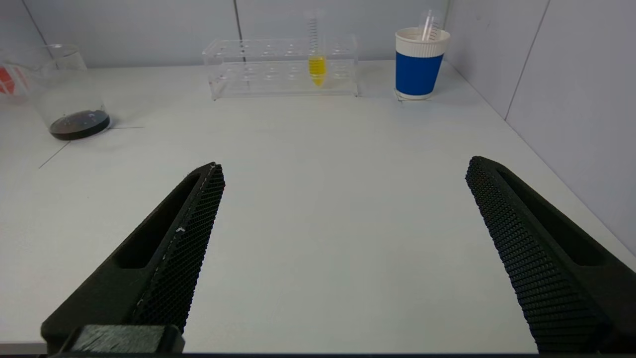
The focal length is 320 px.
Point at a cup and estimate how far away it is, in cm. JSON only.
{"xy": [418, 52], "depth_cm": 45.1}
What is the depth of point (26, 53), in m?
0.397
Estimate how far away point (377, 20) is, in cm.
63.1
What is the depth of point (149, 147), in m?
0.407
